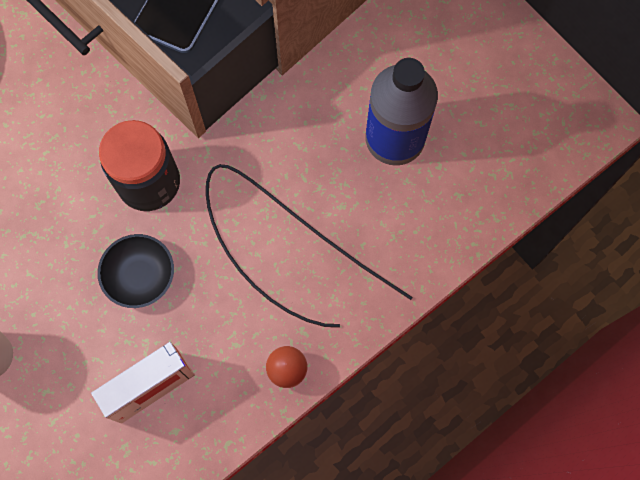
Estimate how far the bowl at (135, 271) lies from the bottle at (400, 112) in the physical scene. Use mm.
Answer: 330 mm
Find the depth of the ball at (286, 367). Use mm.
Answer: 866 mm
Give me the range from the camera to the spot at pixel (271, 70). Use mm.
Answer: 997 mm
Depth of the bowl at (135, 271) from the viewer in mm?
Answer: 934 mm
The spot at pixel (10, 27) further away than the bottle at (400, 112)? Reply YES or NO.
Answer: YES
